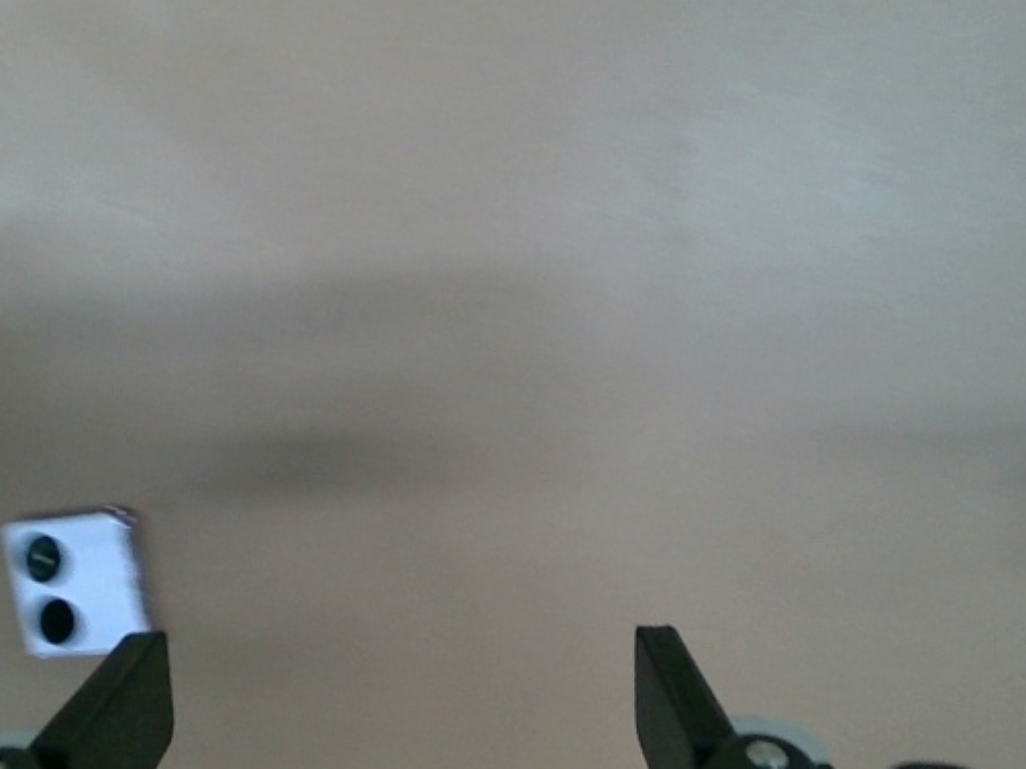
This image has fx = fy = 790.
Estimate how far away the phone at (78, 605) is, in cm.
48.7
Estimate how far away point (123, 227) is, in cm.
45.3
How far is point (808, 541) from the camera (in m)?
0.43
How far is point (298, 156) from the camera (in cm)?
43.5
